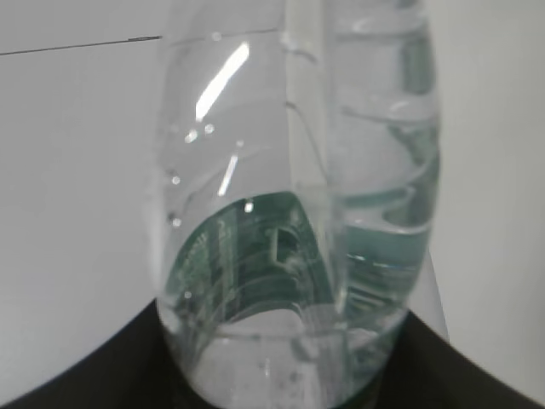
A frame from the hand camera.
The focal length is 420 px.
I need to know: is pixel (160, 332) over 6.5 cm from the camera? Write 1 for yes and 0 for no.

1

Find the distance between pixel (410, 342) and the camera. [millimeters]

It's roughly 86 mm from the lens.

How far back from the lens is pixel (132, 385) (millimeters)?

I'd say 72 mm.

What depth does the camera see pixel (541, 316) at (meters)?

That's 0.199 m.

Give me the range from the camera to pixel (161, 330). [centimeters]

I'd estimate 9.0 cm.

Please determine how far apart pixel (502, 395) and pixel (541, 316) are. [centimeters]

approx 15.9 cm

